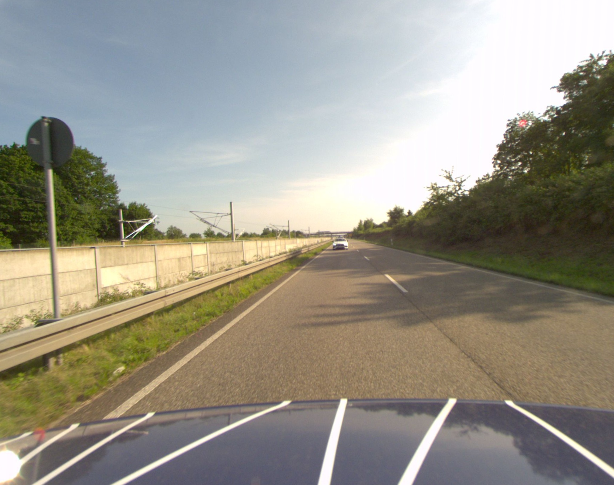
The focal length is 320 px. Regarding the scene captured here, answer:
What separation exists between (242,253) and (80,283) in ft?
60.7

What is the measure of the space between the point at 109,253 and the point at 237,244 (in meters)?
15.9

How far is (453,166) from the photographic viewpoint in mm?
32057

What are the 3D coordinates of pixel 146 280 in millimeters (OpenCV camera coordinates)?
(-9575, 2300, 20996)

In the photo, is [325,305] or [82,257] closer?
[325,305]

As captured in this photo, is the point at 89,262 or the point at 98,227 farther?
the point at 98,227

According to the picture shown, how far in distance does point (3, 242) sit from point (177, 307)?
65.6 metres

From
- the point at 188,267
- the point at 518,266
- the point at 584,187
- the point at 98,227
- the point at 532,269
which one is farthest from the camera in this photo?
the point at 98,227

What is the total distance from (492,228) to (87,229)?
73.3m

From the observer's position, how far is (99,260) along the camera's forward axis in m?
17.4

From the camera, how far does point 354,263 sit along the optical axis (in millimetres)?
19526

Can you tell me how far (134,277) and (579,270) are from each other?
71.7 feet

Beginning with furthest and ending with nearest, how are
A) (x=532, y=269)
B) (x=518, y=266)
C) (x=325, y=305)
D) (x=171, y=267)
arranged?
1. (x=171, y=267)
2. (x=518, y=266)
3. (x=532, y=269)
4. (x=325, y=305)

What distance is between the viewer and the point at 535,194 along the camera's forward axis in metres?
17.8

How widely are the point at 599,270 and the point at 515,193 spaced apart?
1196 cm

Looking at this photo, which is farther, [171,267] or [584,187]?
[171,267]

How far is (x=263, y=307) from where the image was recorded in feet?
26.5

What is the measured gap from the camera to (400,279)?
38.6 feet

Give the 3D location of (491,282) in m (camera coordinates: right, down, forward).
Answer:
(6.10, 1.31, 9.90)

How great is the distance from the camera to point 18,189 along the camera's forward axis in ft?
202

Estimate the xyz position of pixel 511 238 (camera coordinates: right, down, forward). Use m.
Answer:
(13.64, -0.25, 19.87)

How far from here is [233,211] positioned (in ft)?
121

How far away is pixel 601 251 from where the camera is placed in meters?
11.3
